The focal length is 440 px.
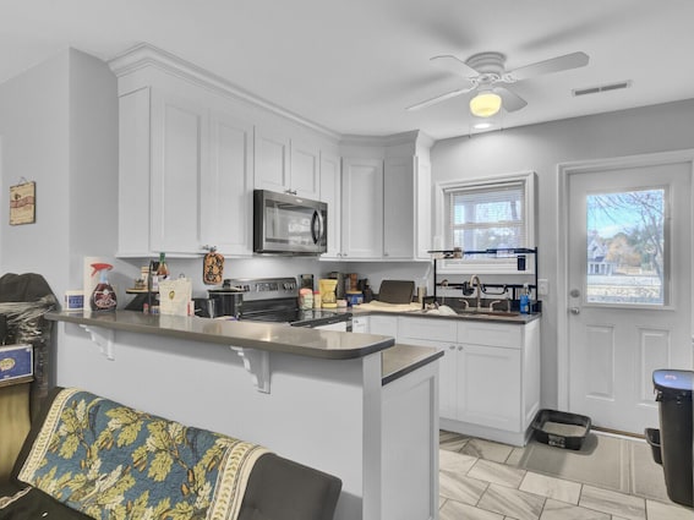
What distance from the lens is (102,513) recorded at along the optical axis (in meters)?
1.60

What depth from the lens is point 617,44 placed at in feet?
7.81

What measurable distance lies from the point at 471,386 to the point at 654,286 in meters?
1.60

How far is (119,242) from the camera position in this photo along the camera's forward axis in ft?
8.48

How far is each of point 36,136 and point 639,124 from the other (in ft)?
13.7

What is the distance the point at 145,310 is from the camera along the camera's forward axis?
2.51 m

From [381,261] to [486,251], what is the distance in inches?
38.2

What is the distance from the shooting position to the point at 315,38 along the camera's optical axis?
2342 millimetres

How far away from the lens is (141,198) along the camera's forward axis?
8.24 ft

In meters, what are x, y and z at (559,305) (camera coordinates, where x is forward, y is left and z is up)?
(3.66, -1.78, -0.38)

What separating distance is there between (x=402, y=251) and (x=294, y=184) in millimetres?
1189

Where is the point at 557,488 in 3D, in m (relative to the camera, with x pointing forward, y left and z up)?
(2.64, -1.27, -1.38)

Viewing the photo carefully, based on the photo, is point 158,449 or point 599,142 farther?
point 599,142

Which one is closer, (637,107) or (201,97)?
(201,97)

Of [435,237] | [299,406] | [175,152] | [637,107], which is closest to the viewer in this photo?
[299,406]

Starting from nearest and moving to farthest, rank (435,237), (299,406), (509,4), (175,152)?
(299,406), (509,4), (175,152), (435,237)

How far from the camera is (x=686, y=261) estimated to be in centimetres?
324

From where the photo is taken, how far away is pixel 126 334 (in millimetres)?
2126

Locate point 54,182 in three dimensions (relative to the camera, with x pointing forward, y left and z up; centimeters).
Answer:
(249, 165, 43)

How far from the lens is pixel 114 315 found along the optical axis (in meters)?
2.18

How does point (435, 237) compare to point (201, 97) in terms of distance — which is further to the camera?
point (435, 237)

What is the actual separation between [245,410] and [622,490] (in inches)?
94.2

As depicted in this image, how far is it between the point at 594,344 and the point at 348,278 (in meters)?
2.31
